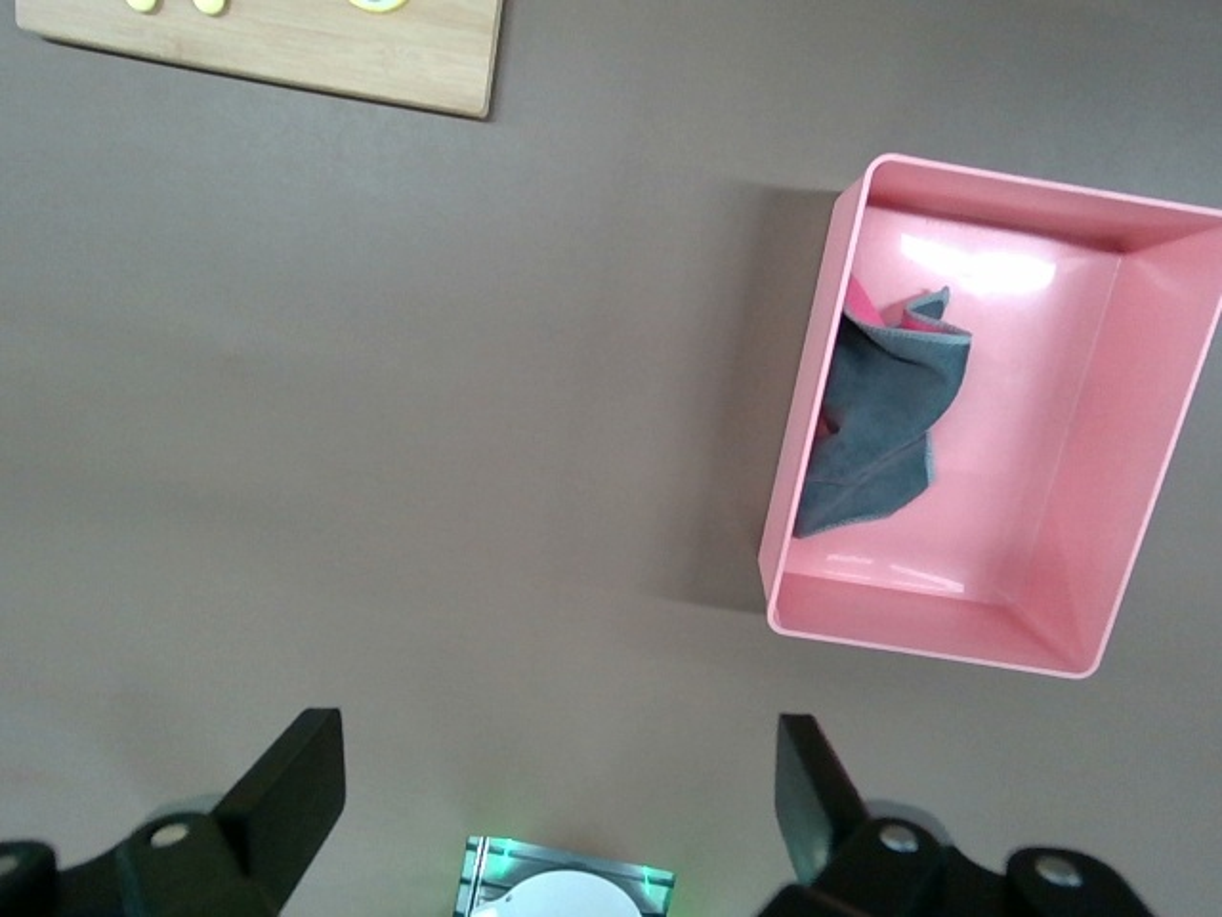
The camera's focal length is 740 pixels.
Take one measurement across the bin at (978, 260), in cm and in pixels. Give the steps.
Real size ≈ 32.2 cm
Edge pixels: (942, 658), (1042, 182)
Size in the image = √((1042 - 942)² + (658 - 182)²) = 486 px
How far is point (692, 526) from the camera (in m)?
0.604
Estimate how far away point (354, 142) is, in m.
0.540
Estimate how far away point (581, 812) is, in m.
0.667
